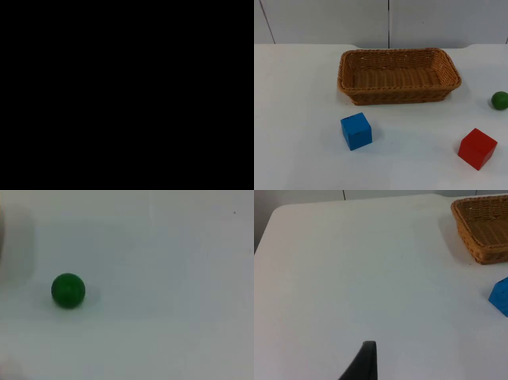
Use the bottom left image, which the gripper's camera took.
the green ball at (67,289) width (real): 43 mm
